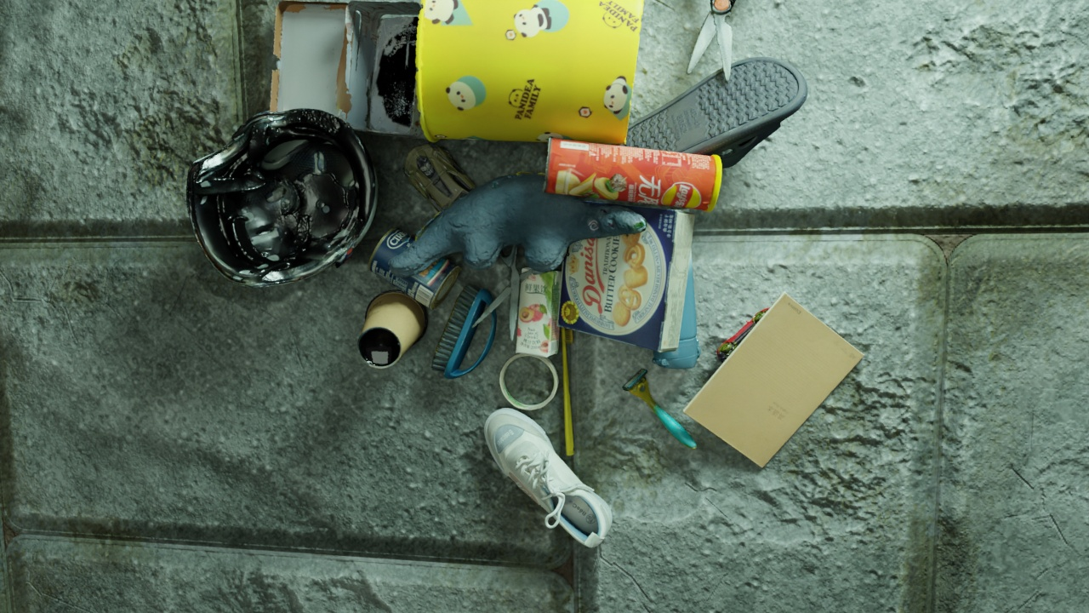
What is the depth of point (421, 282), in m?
1.085
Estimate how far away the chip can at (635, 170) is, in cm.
97.1
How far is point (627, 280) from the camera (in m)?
1.020
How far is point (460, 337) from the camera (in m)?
1.102
